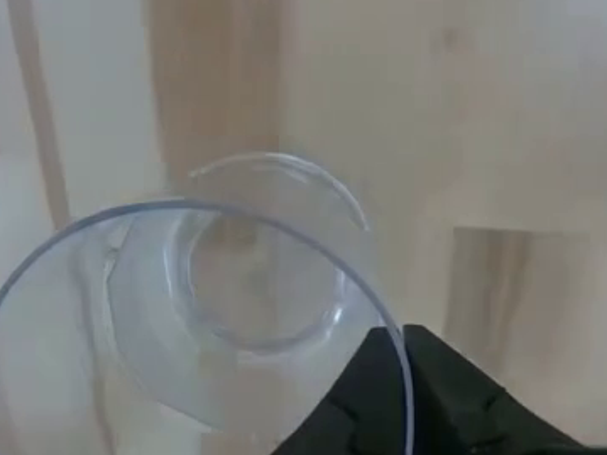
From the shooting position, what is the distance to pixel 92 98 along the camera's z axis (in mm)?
172

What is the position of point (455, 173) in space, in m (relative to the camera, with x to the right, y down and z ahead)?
(0.043, -0.015, 0.153)

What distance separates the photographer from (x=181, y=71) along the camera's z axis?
0.162 meters

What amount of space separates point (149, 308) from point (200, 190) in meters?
0.040

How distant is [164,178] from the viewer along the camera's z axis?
17.6 centimetres

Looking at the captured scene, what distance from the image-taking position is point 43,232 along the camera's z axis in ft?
0.639

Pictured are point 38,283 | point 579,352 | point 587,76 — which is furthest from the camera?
point 38,283

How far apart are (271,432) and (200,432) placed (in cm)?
3.6

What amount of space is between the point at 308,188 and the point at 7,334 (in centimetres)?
12.5

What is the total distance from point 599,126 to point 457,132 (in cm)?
3.6

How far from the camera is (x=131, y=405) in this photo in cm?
20.9

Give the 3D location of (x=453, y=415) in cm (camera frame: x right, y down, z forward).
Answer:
(1.9, 2.4, 6.7)

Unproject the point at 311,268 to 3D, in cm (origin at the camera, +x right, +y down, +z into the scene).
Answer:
(0.3, 1.2, 16.3)

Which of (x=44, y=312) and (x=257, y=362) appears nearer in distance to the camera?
(x=257, y=362)

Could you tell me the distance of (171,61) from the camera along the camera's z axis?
0.531 feet

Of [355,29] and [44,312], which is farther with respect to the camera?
[44,312]

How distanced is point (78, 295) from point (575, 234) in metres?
0.163

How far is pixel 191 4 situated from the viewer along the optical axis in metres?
0.154

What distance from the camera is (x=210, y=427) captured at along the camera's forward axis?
18.1cm

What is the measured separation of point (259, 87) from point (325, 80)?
1.9 cm

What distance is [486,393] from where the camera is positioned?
0.241 ft

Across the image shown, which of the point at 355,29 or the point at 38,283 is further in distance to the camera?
the point at 38,283

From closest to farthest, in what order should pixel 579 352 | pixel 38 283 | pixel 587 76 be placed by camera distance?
1. pixel 587 76
2. pixel 579 352
3. pixel 38 283
